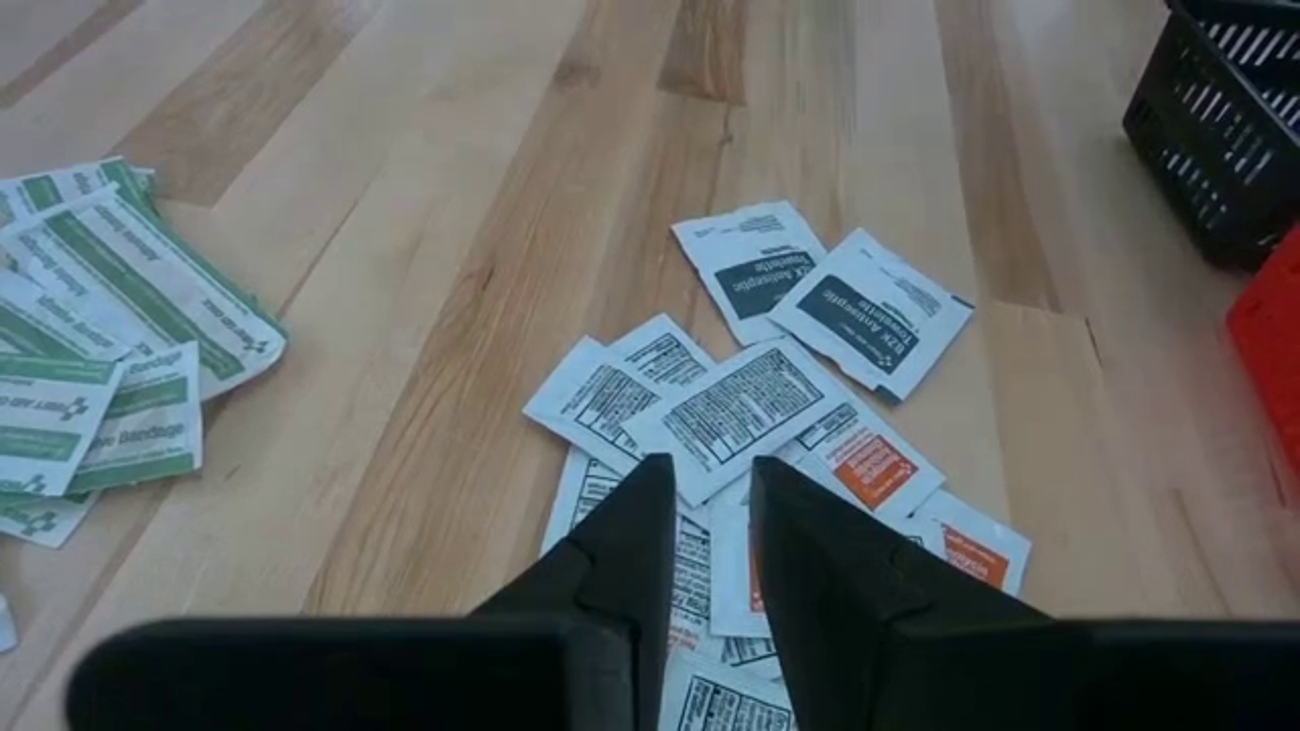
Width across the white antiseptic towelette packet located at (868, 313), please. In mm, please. 49 mm
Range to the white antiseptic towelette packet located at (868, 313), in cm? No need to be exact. 22 cm
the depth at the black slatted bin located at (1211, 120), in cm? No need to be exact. 25 cm
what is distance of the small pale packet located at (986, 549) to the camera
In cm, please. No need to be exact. 18 cm
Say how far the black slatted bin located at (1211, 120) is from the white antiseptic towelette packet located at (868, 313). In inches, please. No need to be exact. 6 in
